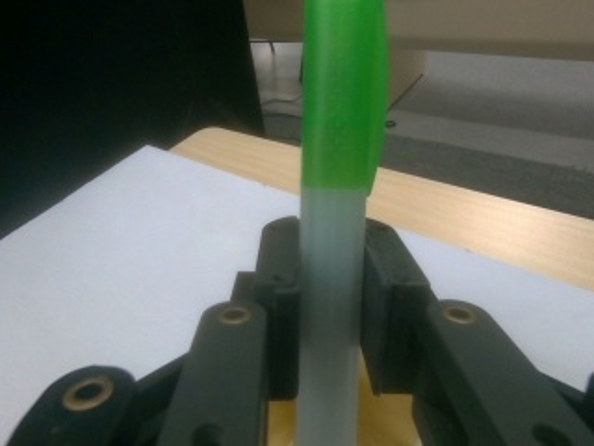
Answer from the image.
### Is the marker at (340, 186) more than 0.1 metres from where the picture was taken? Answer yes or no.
no

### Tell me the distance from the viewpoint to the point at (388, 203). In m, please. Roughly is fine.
0.39 metres

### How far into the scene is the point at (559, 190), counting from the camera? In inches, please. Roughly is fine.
53 inches

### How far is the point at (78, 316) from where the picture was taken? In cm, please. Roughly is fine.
31 centimetres

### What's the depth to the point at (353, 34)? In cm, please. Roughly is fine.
7 centimetres

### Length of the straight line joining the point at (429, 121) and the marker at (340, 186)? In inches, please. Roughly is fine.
72 inches

